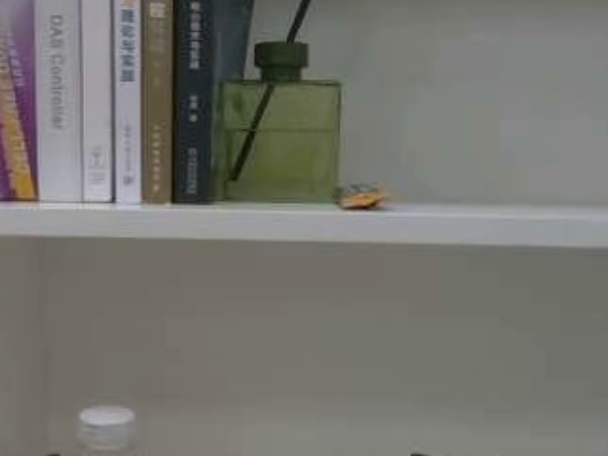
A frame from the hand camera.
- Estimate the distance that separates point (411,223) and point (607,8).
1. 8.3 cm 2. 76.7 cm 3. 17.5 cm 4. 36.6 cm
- 4
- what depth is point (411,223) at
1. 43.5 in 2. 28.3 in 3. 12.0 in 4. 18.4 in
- 4
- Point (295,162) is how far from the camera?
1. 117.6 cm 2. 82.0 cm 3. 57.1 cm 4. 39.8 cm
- 3
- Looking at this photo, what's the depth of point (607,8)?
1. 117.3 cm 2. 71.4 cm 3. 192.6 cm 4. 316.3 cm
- 2
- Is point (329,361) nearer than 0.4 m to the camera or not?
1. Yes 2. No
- 2
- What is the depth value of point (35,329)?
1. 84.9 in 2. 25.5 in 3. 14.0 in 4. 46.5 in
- 2
